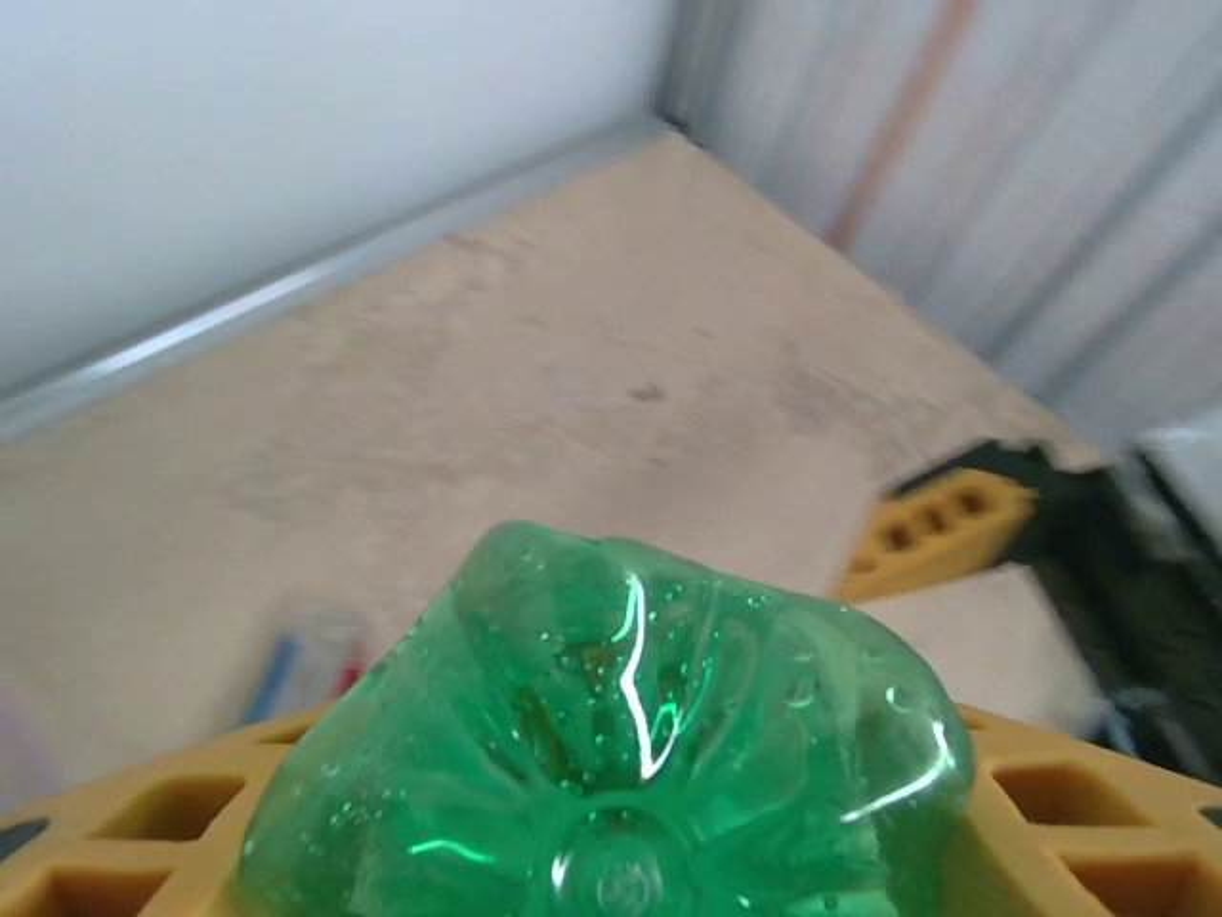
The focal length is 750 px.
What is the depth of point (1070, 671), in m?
0.597
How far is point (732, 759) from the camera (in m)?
0.064
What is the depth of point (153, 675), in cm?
49.1
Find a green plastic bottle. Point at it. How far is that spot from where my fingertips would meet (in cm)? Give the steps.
Where the fingertips would meet: pixel (609, 725), depth ≈ 9.4 cm
Green plastic bottle: pixel (613, 726), depth ≈ 6.5 cm
Forward = object depth - fingertip depth = 6.5 - 9.4 = -2.9 cm
Right of the fingertips ≈ 0.0 cm
Down from the fingertips ≈ -1.0 cm
Total distance = sqrt(forward^2 + right^2 + down^2) = sqrt((-2.9)^2 + 0.0^2 + (-1.0)^2) = 3.1 cm
